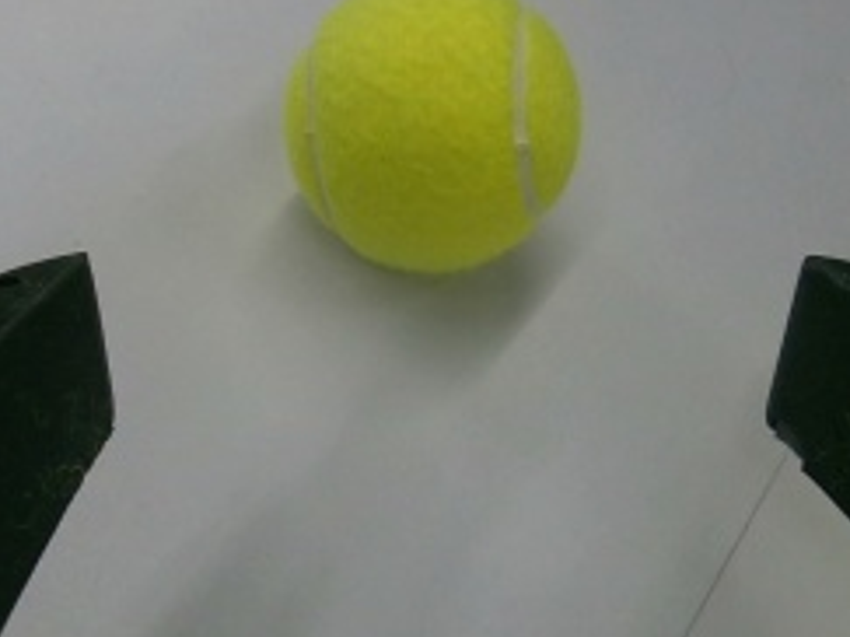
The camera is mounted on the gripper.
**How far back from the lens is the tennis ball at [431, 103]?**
roughly 14.5 centimeters

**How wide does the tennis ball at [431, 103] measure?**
roughly 6.0 centimeters

